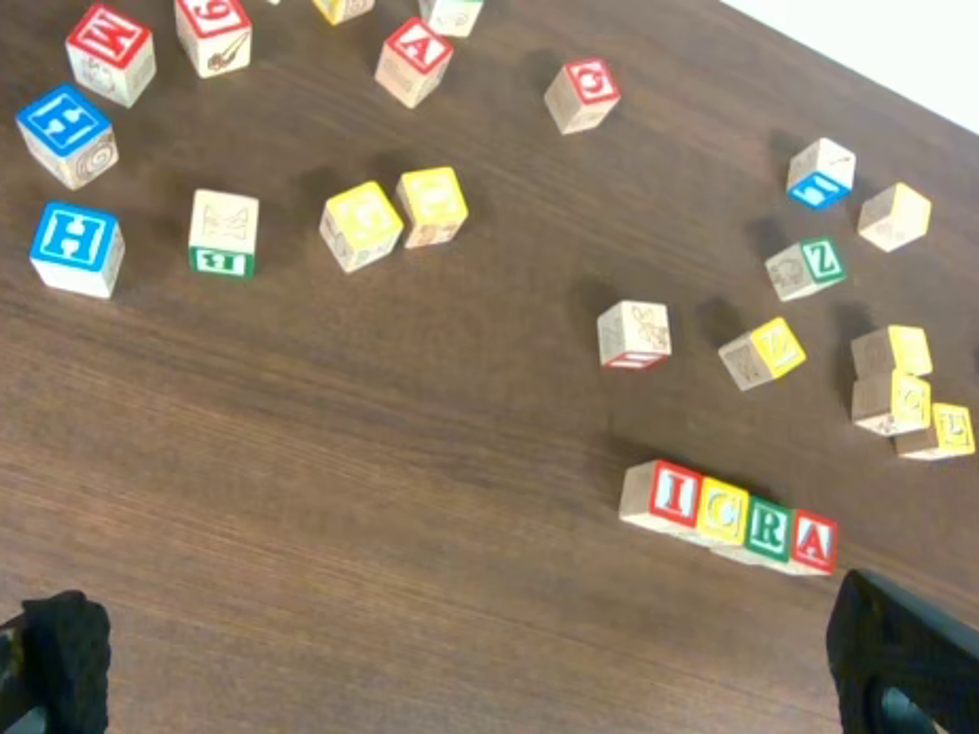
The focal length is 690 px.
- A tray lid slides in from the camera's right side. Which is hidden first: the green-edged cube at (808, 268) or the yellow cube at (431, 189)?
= the green-edged cube
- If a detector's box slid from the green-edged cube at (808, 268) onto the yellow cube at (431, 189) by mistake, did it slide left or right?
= left
